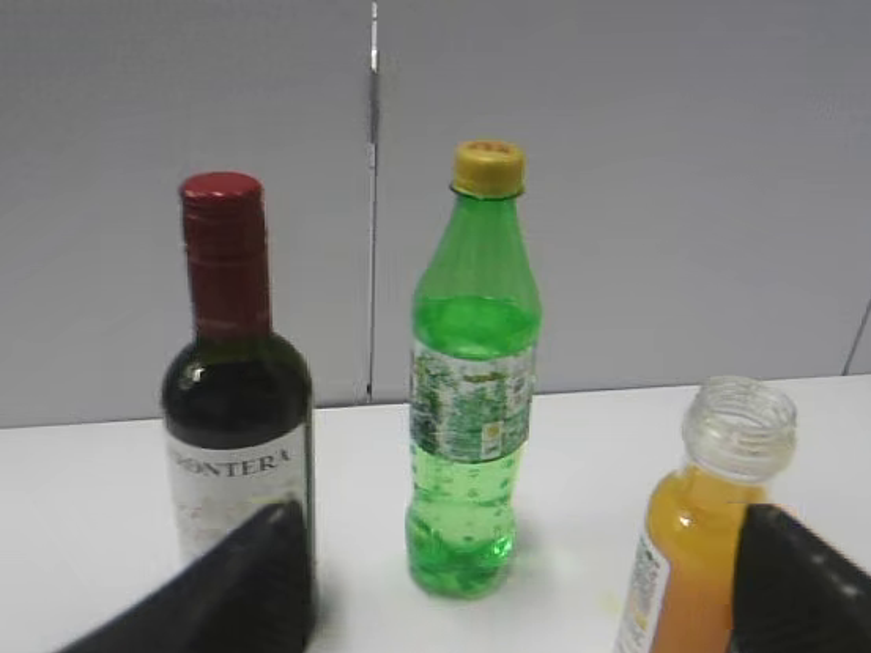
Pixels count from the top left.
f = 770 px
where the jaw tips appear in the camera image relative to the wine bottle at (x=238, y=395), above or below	below
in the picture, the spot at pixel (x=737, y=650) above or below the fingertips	below
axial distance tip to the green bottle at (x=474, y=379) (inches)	9.1
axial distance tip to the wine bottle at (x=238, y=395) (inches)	7.7
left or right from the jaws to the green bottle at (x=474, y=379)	left
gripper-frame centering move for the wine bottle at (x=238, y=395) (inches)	left by 4.6, down by 2.2
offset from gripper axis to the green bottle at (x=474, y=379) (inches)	left by 0.8, down by 2.5
